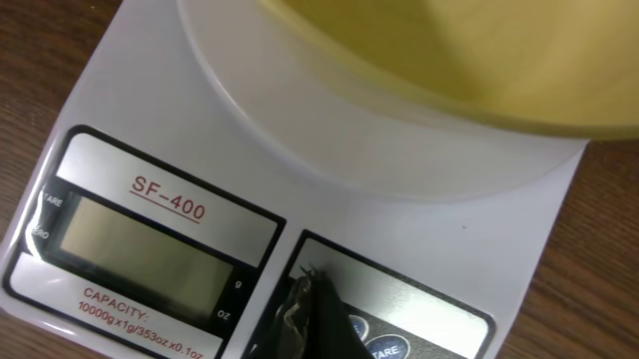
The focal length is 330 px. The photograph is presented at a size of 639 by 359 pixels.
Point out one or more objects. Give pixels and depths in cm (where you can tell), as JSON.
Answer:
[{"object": "white scale", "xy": [329, 179], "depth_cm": 9.0}, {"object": "blue buttons", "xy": [384, 350]}, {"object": "grey display", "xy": [150, 244], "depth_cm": 9.7}]

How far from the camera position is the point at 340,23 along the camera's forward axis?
3.36 inches

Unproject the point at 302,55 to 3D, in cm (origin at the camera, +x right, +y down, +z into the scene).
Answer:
(-0.5, -3.2, 8.4)

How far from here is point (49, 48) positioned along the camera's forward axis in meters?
0.116

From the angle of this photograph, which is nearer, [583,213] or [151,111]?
[151,111]

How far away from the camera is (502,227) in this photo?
10.2 centimetres

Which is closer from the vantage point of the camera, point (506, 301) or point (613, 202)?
point (506, 301)

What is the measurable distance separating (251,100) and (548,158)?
0.087 meters

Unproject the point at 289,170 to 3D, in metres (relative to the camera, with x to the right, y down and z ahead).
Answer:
(-0.009, -0.003, 0.097)

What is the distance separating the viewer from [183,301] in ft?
0.322

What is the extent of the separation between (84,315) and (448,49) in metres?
0.131

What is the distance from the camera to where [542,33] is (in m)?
0.088

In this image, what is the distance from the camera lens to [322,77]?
3.29 inches

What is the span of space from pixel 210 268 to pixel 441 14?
3.87 inches

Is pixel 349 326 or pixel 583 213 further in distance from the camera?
pixel 583 213

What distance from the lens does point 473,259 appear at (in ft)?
0.332

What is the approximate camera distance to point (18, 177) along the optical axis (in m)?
0.113
